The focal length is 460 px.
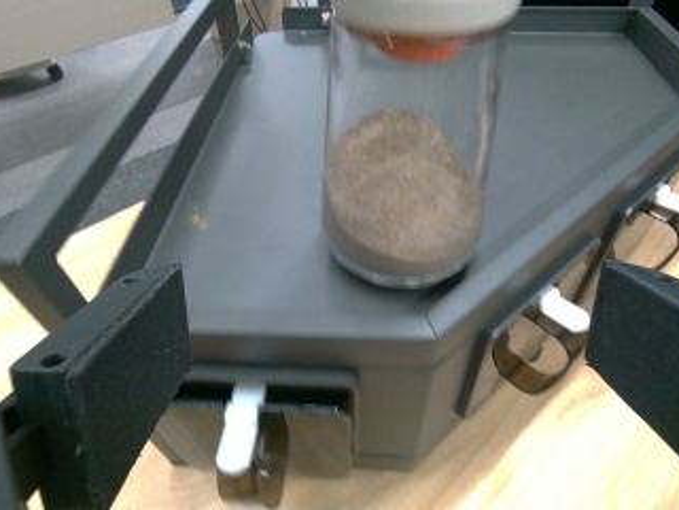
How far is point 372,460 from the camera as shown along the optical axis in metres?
0.23

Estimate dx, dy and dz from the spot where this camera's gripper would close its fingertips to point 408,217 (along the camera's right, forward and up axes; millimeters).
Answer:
(18, 71, 22)

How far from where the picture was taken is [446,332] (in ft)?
0.51

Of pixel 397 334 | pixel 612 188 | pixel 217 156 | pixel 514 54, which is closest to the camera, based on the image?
pixel 397 334

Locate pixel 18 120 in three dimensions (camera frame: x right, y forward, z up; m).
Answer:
(-1.150, 1.630, 0.482)

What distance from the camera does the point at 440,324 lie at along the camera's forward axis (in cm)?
15.5

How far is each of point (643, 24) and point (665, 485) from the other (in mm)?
311

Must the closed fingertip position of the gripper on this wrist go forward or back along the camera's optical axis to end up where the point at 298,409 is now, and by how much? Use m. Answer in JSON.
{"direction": "forward", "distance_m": 0.053}

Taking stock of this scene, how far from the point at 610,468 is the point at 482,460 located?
2.59 inches

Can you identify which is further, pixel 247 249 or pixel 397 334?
pixel 247 249

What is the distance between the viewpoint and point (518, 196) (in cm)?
24.5

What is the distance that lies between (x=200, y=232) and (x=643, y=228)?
0.24 meters

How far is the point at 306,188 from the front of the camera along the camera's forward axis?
0.836 ft

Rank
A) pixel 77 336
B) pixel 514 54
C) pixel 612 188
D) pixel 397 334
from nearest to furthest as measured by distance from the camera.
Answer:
1. pixel 77 336
2. pixel 397 334
3. pixel 612 188
4. pixel 514 54

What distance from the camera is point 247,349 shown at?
0.16m

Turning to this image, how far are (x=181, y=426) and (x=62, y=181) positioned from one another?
10.8 cm

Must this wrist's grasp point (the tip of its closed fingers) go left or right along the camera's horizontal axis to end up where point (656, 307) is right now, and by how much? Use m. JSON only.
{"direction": "right", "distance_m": 0.045}

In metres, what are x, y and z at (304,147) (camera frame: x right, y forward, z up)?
(-0.021, 0.279, 0.065)

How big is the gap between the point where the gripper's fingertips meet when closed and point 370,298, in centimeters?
9.3

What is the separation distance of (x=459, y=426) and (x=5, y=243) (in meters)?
0.22

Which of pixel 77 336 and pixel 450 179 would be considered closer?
pixel 77 336

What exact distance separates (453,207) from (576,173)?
11.5 cm

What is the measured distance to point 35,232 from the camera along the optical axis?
0.502ft

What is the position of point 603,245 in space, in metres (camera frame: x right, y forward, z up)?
(0.137, 0.238, 0.005)

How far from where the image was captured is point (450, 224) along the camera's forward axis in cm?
18.9

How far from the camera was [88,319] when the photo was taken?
0.233 feet

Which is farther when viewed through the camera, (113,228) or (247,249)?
(113,228)
